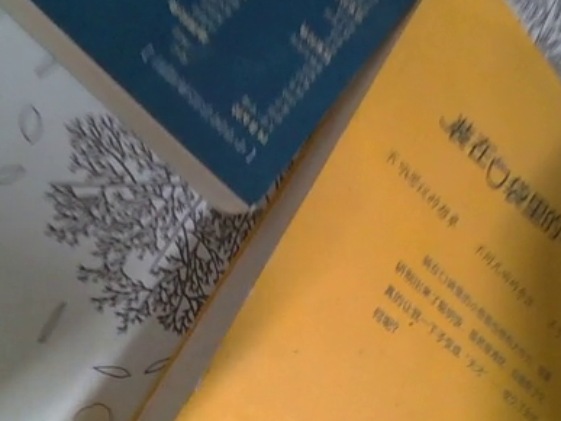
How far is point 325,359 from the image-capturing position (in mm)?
131

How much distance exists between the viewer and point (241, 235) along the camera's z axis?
0.470 ft

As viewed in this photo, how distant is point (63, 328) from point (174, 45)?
0.218 feet

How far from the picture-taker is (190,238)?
0.14 m

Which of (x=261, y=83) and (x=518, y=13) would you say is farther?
(x=518, y=13)

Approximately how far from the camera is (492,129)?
0.17 metres

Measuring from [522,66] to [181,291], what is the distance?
131 millimetres

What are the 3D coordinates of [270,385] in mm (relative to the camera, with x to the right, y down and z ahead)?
(-2, 39, 123)

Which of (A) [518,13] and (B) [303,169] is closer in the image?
(B) [303,169]

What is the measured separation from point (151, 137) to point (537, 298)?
4.97 inches

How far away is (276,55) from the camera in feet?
0.46

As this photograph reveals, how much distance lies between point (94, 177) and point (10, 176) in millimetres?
17

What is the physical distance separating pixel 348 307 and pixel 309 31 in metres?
0.07

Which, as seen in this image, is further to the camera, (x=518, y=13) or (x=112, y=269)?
(x=518, y=13)

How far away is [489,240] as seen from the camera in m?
0.17

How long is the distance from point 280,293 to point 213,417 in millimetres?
30

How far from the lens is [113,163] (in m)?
0.13

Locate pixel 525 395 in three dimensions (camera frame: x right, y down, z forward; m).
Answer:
(0.075, 0.056, 0.167)

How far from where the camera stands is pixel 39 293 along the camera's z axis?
117mm

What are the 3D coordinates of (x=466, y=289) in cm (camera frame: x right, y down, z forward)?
(5.3, 2.2, 15.8)

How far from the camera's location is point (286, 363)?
12.6 centimetres
